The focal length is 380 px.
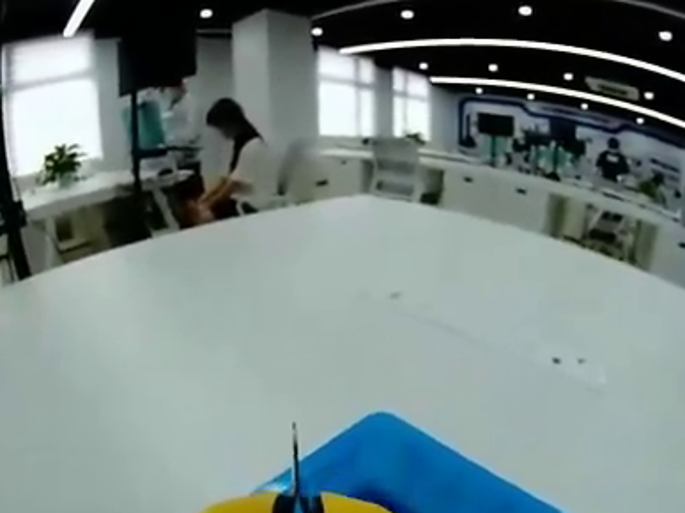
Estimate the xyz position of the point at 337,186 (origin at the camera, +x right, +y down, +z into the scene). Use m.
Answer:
(-0.039, -0.636, 3.372)

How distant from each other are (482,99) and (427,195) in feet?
12.152

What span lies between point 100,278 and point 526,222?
2.436 m

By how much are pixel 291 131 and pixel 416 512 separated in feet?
14.604

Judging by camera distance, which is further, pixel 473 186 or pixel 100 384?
pixel 473 186

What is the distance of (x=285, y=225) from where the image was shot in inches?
28.88

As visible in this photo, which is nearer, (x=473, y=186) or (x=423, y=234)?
(x=423, y=234)

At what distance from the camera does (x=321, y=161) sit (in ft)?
11.378

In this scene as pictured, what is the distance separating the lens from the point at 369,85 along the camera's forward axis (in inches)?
224.48

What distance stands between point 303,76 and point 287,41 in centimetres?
49.7

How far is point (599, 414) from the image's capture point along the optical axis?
0.792 ft

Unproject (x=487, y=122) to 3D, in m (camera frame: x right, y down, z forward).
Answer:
(2.151, -2.006, 4.999)

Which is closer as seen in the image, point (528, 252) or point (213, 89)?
point (528, 252)

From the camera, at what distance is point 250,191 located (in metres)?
2.148

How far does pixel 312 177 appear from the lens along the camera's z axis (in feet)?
11.789

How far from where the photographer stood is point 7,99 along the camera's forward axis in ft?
8.540

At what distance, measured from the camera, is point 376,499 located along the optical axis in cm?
17.2
